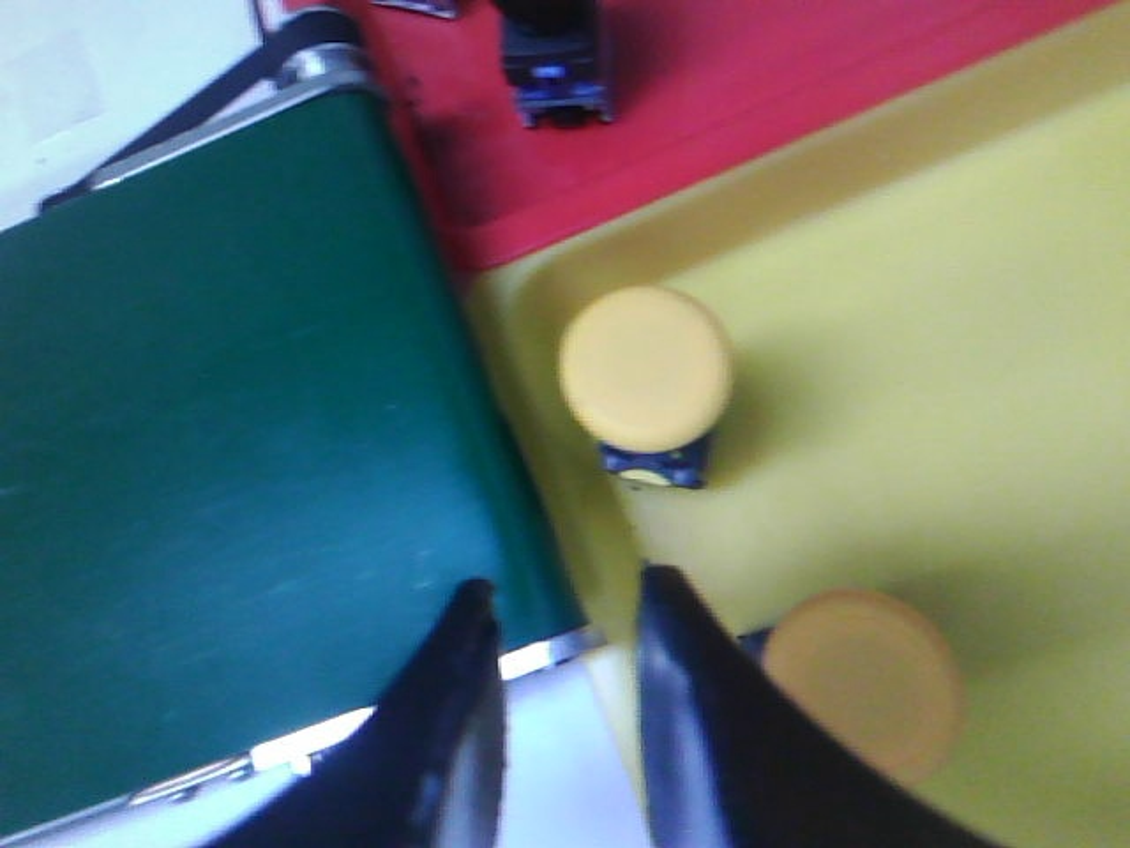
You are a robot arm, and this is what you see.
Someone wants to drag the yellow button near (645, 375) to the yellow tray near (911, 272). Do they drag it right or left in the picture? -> right
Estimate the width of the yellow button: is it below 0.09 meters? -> yes
